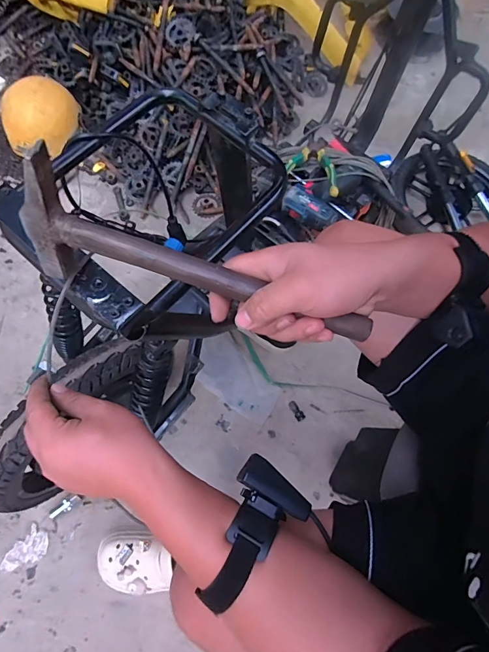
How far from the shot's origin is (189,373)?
71.6 cm

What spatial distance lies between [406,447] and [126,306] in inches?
18.02

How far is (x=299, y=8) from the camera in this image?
1424 mm

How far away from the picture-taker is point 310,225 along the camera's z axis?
78.5 centimetres

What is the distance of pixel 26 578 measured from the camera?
820 mm

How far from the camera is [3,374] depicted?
974 mm

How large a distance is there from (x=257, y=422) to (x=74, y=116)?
1.106 m

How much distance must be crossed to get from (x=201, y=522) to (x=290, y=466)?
2.160ft

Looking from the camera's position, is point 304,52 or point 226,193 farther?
point 304,52

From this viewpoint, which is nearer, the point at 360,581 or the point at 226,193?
the point at 360,581

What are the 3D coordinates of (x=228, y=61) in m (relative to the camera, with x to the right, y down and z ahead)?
(-0.051, -0.842, 1.216)

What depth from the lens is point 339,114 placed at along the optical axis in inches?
60.46

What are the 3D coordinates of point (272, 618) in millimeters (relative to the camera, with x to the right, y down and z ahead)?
(21, 217, 280)

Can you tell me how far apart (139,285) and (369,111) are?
2.339 feet

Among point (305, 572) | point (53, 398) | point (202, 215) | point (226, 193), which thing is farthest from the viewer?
point (202, 215)

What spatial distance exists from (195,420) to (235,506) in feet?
2.069

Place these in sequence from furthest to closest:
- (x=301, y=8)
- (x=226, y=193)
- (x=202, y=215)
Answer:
(x=301, y=8), (x=202, y=215), (x=226, y=193)

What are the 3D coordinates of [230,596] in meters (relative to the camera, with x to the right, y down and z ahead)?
(-0.011, 0.213, 0.298)

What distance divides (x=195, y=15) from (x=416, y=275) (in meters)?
1.312

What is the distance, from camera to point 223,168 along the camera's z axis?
601 millimetres

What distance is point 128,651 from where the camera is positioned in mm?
787

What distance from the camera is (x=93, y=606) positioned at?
81.3 centimetres

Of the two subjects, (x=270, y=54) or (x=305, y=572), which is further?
(x=270, y=54)
